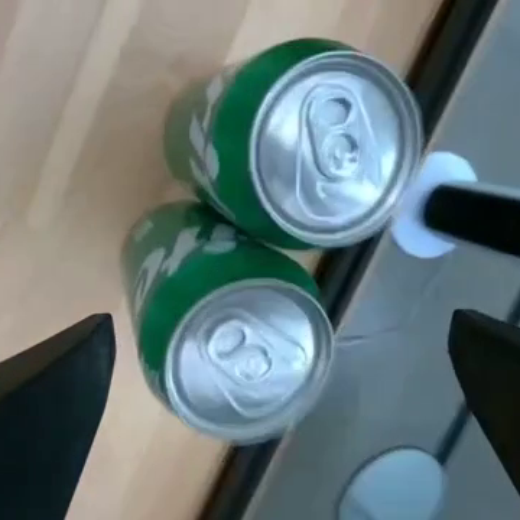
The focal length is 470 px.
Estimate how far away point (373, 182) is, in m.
0.135
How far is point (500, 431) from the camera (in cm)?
9.0
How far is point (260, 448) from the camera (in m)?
0.284
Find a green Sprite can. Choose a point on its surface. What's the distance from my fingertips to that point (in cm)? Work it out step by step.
Where the fingertips would meet: at (276, 337), depth ~ 10.9 cm
Green Sprite can: at (230, 322), depth ~ 13.5 cm
Ahead = object depth - fingertip depth = 13.5 - 10.9 = 2.6 cm
Right of the fingertips ~ -1.1 cm
Down from the fingertips ~ 0.0 cm
Straight-line distance = sqrt(ahead**2 + right**2 + down**2) = sqrt(2.6**2 + (-1.1)**2 + 0.0**2) = 2.8 cm
